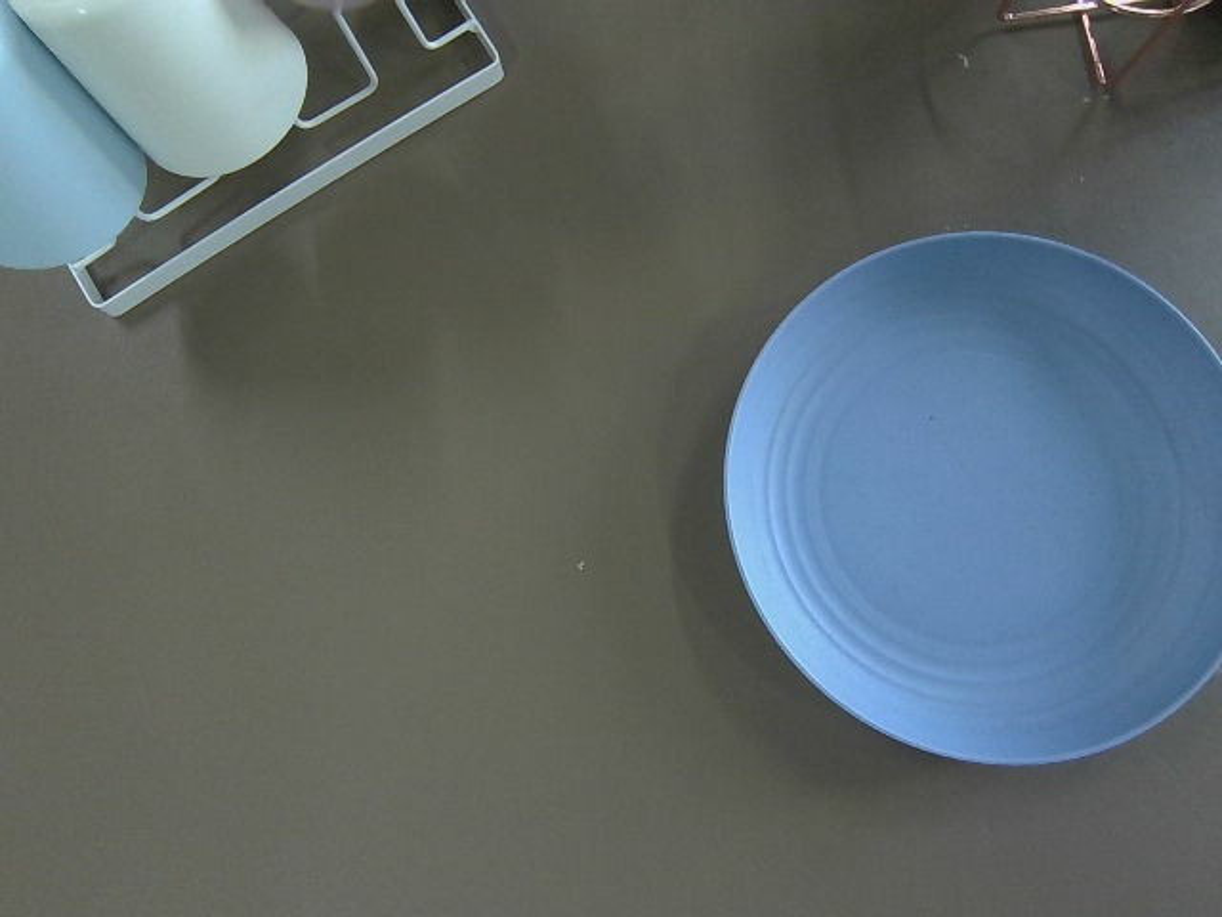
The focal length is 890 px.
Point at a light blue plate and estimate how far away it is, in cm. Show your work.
Position in the image: (974, 453)
Edge pixels: (973, 234), (973, 759)
Size in the image = 759 - 234 = 525 px
Actual size ~ 22.5 cm
Depth = focal length * actual size / size in the image = 890 * 22.5 / 525 = 38.1 cm
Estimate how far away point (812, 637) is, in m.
0.383
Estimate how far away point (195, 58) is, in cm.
30.5
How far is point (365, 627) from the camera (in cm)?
40.2
